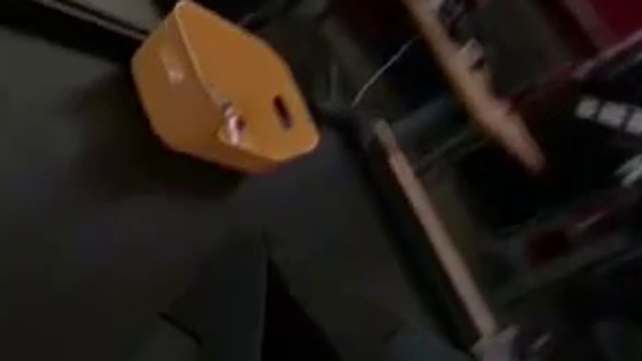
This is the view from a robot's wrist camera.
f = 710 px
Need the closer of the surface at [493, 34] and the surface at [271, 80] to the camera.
the surface at [271, 80]

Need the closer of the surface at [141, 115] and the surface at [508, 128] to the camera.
the surface at [141, 115]

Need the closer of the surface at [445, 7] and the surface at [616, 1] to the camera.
the surface at [445, 7]

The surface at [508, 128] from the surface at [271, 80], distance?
2.4m

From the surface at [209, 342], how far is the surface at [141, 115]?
0.4m

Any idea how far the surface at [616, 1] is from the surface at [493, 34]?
0.7m

